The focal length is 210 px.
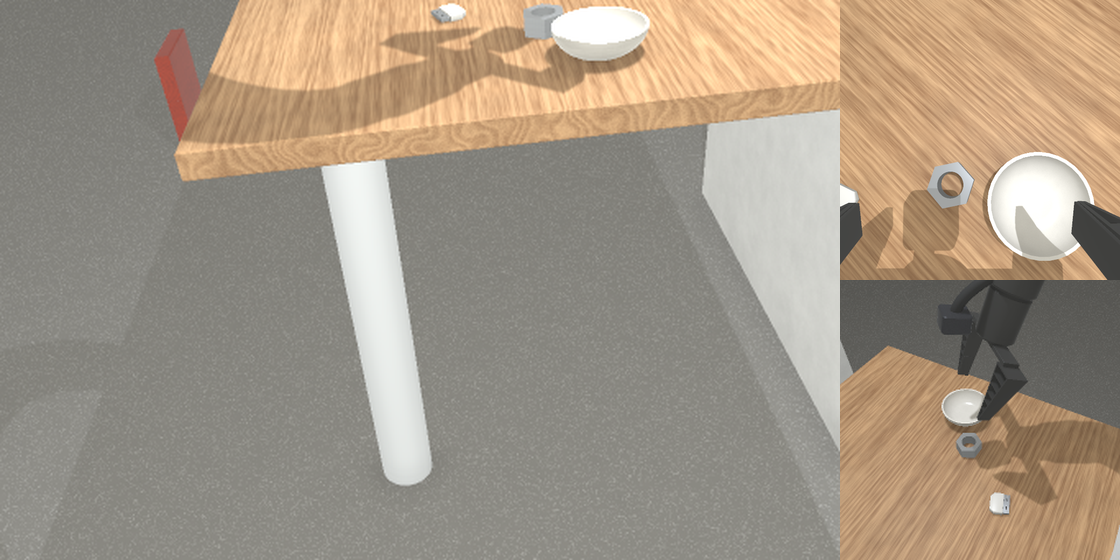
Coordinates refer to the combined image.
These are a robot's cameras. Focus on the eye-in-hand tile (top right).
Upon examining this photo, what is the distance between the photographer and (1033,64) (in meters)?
0.236

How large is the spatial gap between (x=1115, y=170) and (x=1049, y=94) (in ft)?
0.325

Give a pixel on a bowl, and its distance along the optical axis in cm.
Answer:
[1037, 205], 20.9 cm

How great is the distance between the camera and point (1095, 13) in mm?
244

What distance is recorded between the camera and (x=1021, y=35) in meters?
0.242

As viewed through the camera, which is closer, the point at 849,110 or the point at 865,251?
the point at 865,251

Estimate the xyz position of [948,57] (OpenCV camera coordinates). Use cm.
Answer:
(-3.5, -9.2, 23.9)

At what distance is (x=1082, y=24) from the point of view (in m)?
0.243

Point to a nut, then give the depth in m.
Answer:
(938,190), 0.197 m

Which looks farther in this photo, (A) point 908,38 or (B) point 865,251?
(A) point 908,38

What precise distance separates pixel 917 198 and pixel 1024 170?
0.111 metres

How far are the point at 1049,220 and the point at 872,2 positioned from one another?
0.313 m

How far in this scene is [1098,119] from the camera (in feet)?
0.739

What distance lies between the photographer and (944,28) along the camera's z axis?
9.63 inches

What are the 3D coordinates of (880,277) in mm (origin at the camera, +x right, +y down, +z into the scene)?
(-97, 133, 203)

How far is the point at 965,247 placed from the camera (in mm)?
207

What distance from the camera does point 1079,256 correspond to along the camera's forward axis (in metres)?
0.205

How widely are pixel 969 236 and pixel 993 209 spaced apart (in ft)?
0.134
